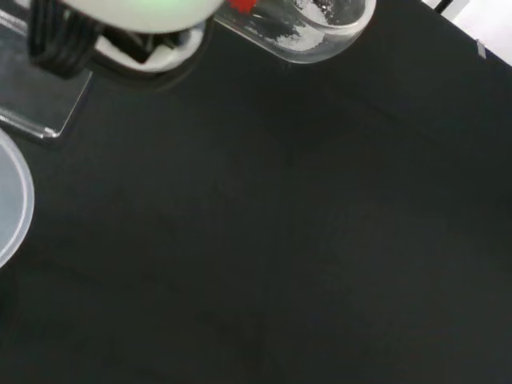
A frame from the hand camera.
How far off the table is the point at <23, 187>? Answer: The point at <23, 187> is 14.7 cm above the table.
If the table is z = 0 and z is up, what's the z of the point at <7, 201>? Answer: Relative to the table, the height of the point at <7, 201> is 13.6 cm.
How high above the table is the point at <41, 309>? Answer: Relative to the table, the height of the point at <41, 309> is 0.0 cm.
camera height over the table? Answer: The camera is 37.7 cm above the table.
